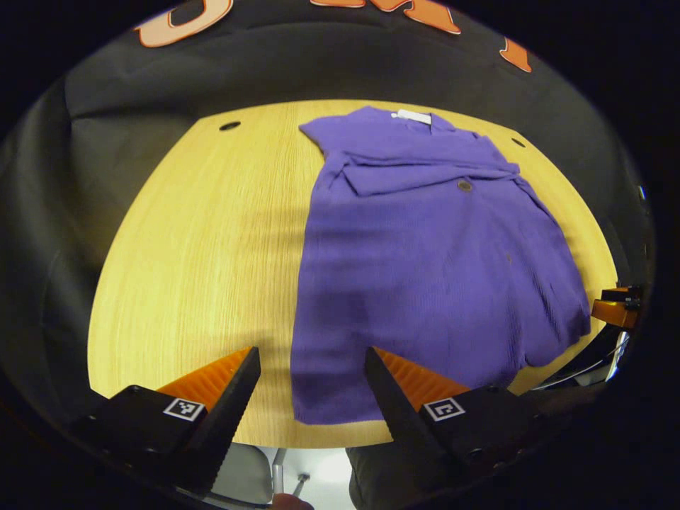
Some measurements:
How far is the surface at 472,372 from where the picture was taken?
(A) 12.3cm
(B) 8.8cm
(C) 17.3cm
(C)
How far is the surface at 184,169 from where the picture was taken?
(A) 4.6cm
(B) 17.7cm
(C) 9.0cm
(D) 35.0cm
(D)
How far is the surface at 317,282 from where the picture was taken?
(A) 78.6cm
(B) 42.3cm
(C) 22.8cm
(C)
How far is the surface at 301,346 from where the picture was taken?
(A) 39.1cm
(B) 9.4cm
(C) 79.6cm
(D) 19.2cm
(D)
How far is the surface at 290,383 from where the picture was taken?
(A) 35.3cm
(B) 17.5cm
(B)
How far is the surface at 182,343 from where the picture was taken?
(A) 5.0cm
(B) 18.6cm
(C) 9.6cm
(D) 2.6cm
(B)
